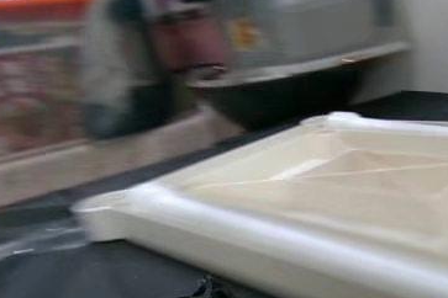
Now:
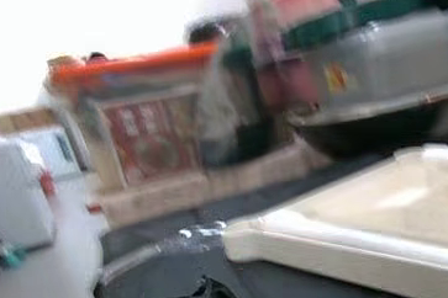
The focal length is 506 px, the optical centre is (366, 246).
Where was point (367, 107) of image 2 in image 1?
[277, 69]
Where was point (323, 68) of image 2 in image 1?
[228, 22]
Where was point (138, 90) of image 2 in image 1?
[2, 41]
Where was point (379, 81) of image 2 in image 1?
[289, 39]
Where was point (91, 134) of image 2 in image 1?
out of view
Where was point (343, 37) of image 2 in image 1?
out of view
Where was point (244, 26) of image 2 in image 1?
out of view
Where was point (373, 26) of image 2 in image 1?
out of view
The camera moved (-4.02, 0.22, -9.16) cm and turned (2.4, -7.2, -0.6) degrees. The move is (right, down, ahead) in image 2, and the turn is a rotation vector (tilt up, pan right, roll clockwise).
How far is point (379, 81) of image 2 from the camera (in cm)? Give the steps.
Match in image 1: (289, 39)
Lens distortion: small
With the camera's turn undone = (289, 39) rotated by (-2.4, 7.2, 0.6) degrees = (356, 65)
Disparity in x = 356 - 379 = -23 px
Pixels from centre = 356 - 366 = -10 px
Depth = (focal length · move right - pixels from centre · move ahead) / disparity = (506 · (-4.02) - (-10) · (-9.16)) / (-23) = (-2034.12 - 91.6) / (-23) = -2125.72 / (-23) = 92.4 cm
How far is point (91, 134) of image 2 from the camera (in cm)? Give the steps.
Match in image 1: out of view, so can't triangulate
Estimated depth ≈ 103.7 cm
